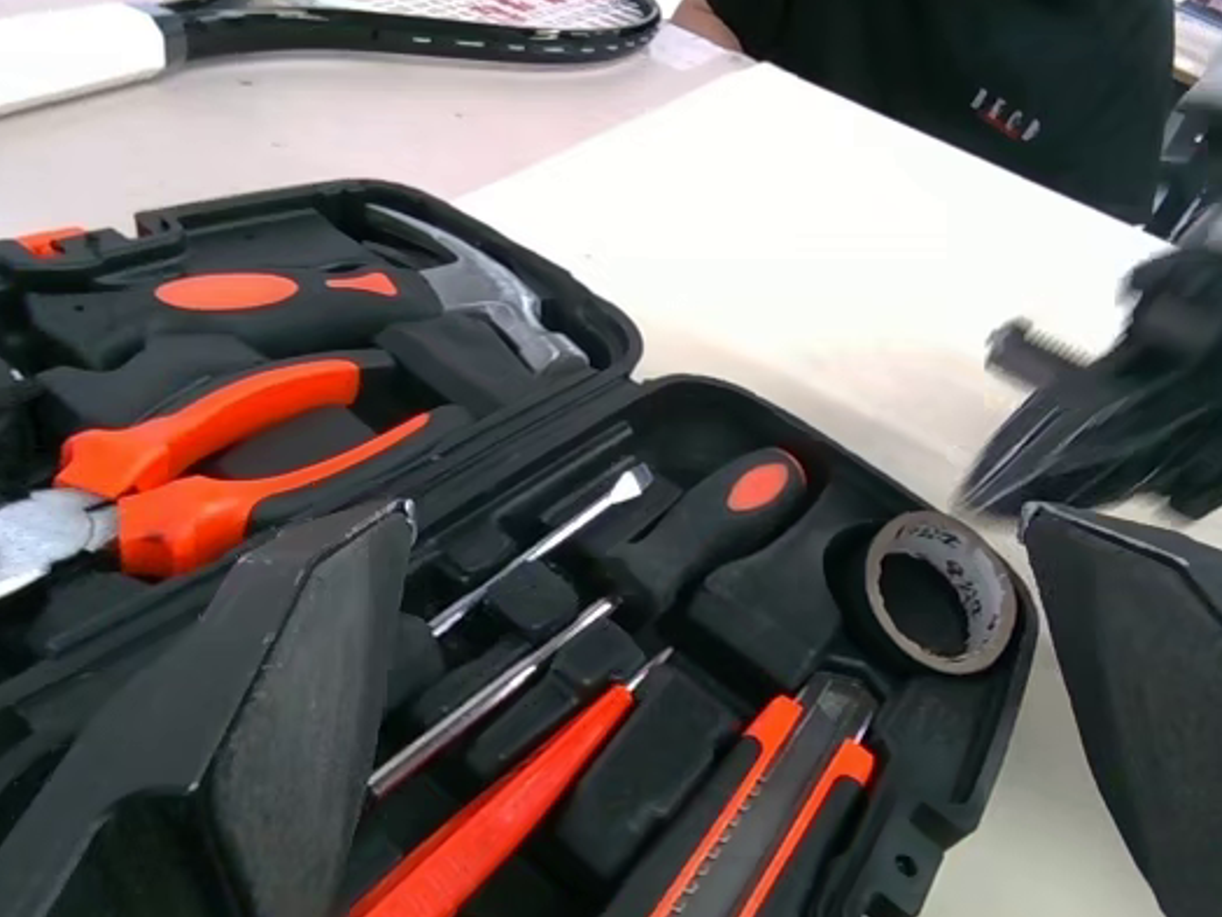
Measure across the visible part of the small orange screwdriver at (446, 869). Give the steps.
Actual span ≈ 1.3 cm
Edge pixels: (420, 845), (472, 894)
Apparent span = √((472 - 420)² + (894 - 845)²) = 71 px
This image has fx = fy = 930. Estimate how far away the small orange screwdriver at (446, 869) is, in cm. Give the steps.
Distance from the camera = focal length · actual span / apparent span = 930 · 1.3 / 71 = 17.0 cm
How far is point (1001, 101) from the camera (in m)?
0.827
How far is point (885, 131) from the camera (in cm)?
73.0
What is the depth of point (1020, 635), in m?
0.252
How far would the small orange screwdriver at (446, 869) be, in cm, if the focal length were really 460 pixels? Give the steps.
Distance from the camera = focal length · actual span / apparent span = 460 · 1.3 / 71 = 8.4 cm
